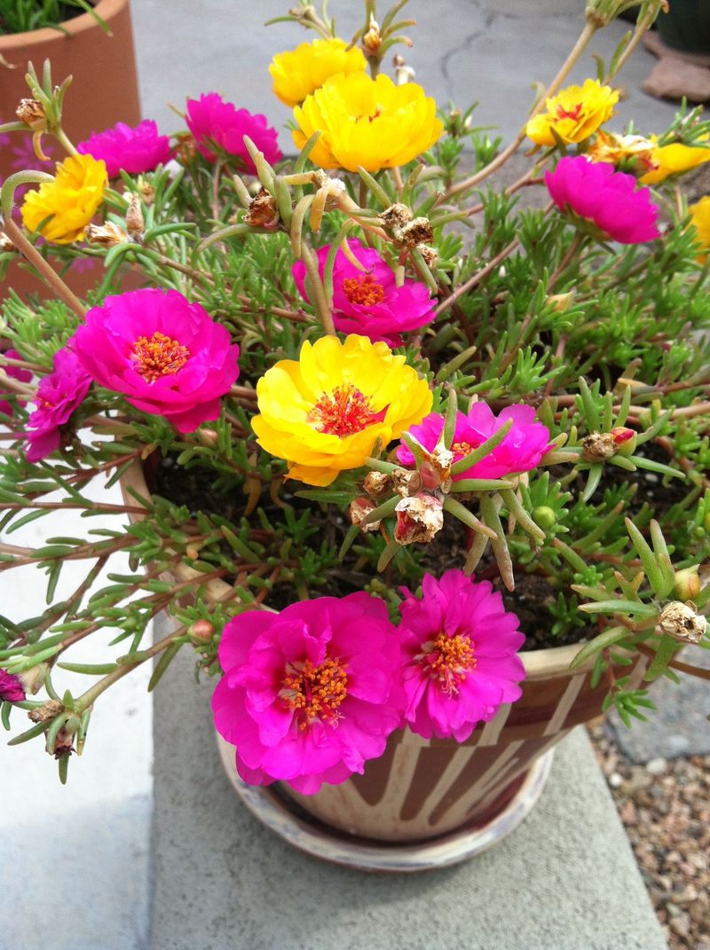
Input: Estimate the actual length of the pot rim at (223,591). No need to be exact. Tell me briefly.
Output: Roughly 6 inches.
Input: Width of the pink flower at (309,690) please. No need to be exact. Tell me briefly.
Output: 2 inches, roughly.
Input: I'd like the distance from the camera to the terracotta pot at (453,765). No need to be exact. Tell me briefly.
Output: It's roughly 20 inches from the lens.
Input: How far does the flower center at (344,412) extend at its longest? No need to be exact. Tell me briefly.
Output: It's about 1 inch long.
Input: Find the real distance, not the image one, between the terracotta pot at (453,765) and the pot rim at (223,591). No need to be exact. Tell me briefly.
Output: 5 inches
Input: Now find how far the pink flower at (309,690) is from the flower center at (344,412). No need to be exact. Tell me briefly.
Output: Somewhere around 3 inches.
